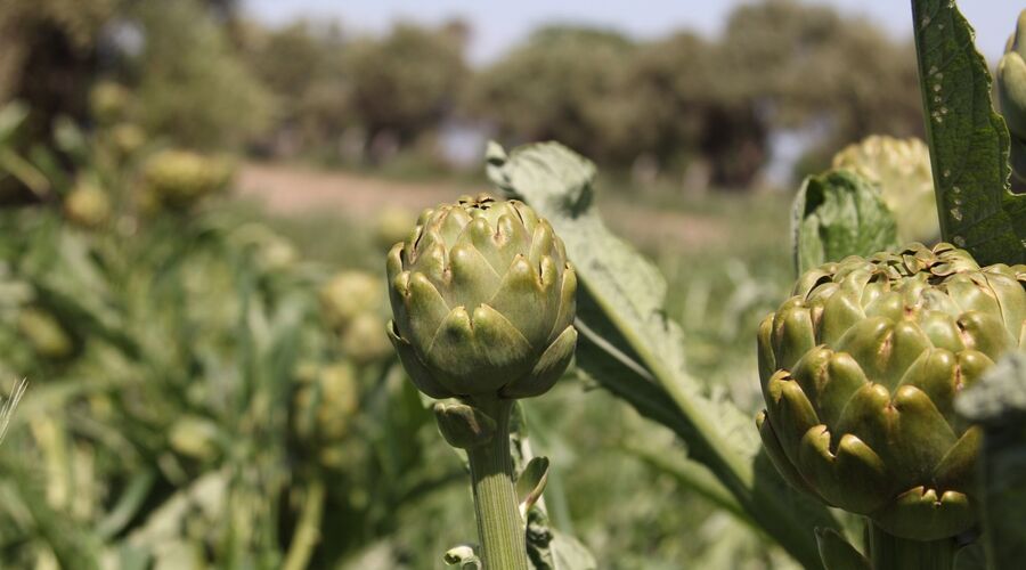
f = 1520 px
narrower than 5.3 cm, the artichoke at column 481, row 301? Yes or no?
No.
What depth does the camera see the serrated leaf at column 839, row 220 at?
Maybe 69.4 cm.
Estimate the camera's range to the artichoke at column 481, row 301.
About 66.3 cm.
